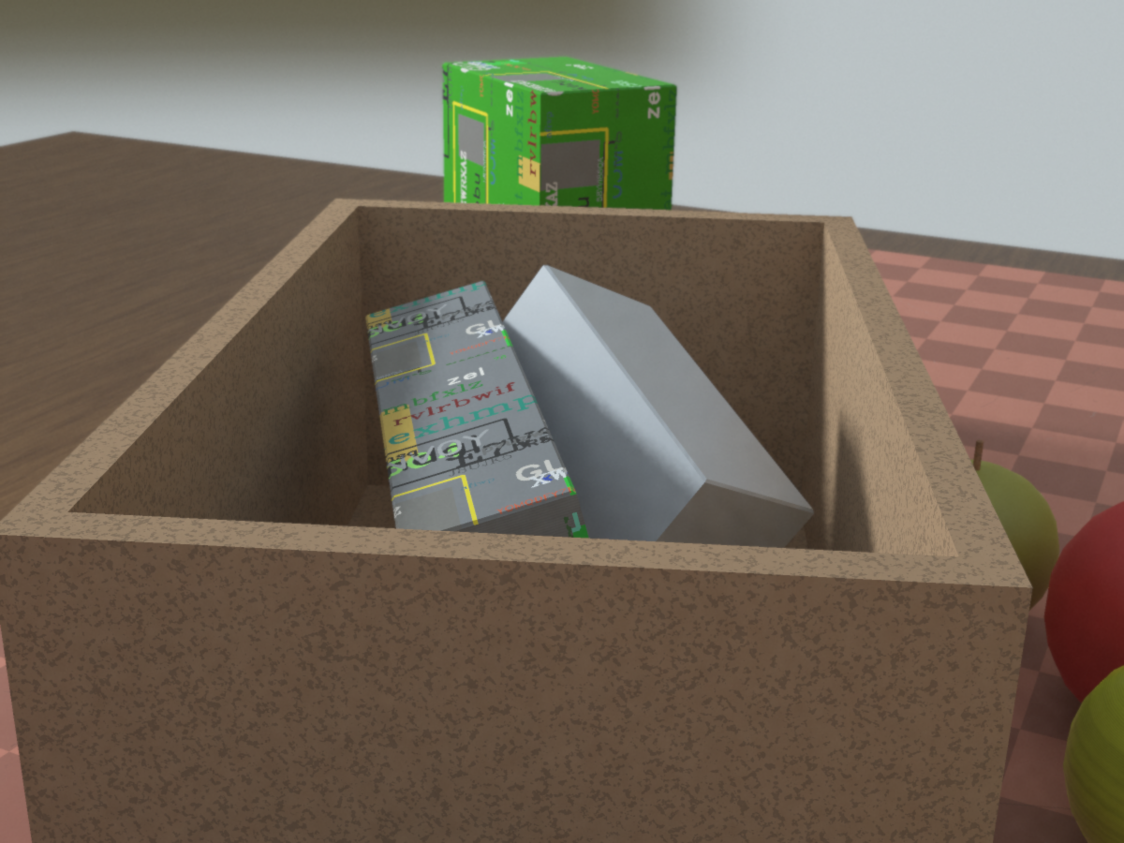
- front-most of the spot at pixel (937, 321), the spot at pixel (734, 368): The spot at pixel (734, 368).
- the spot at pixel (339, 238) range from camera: 51 cm.
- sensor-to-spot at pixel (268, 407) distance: 43 cm.
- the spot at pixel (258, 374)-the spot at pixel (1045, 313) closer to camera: The spot at pixel (258, 374).
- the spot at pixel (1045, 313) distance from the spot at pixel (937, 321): 7 cm.
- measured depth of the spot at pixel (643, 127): 59 cm.
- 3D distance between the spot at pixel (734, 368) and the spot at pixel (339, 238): 16 cm.
